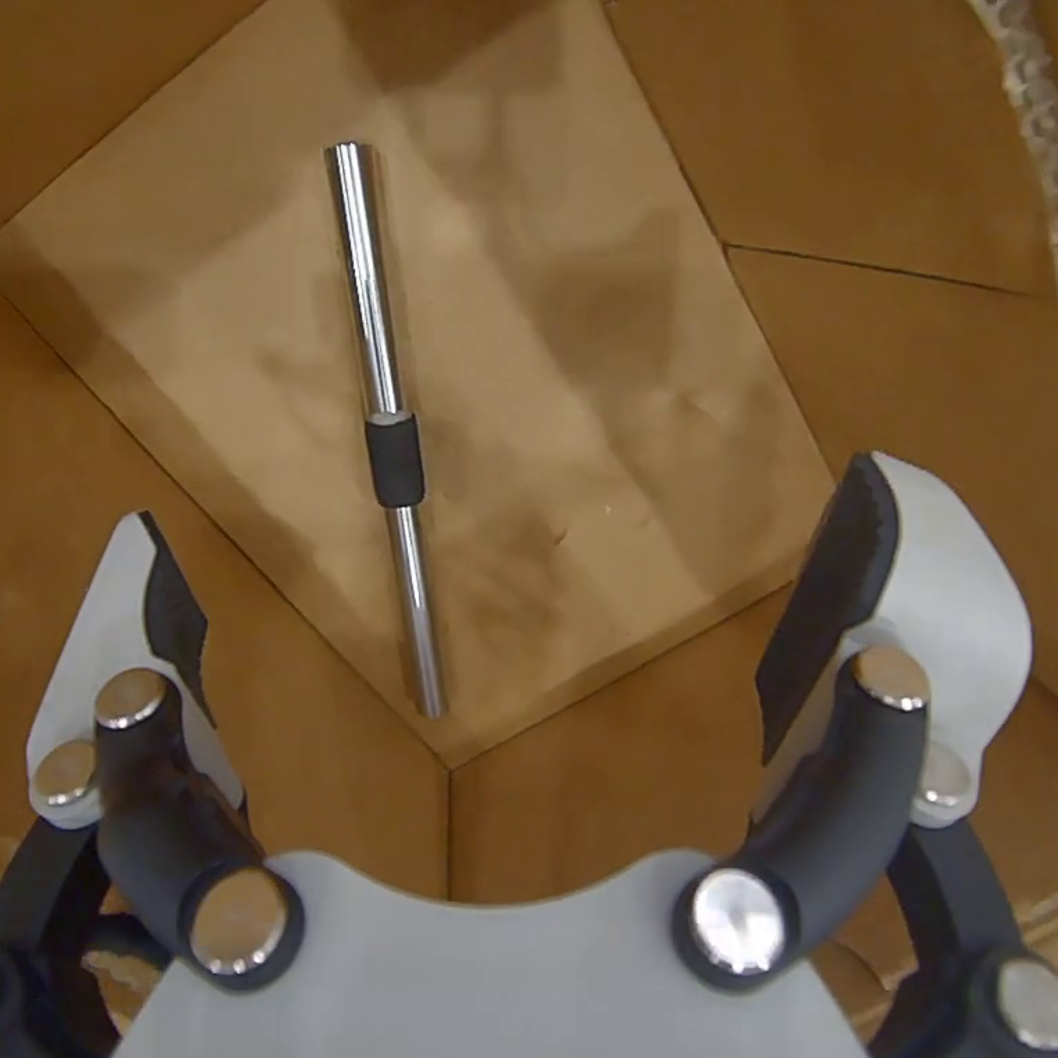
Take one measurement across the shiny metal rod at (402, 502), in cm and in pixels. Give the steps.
Real span ≈ 23.0 cm
Edges: (348, 141), (435, 717)
Apparent span = √((435 − 348)² + (717 − 141)²) = 583 px
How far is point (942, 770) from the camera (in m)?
0.073
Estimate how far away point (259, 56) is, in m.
0.207
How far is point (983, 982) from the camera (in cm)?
6.5
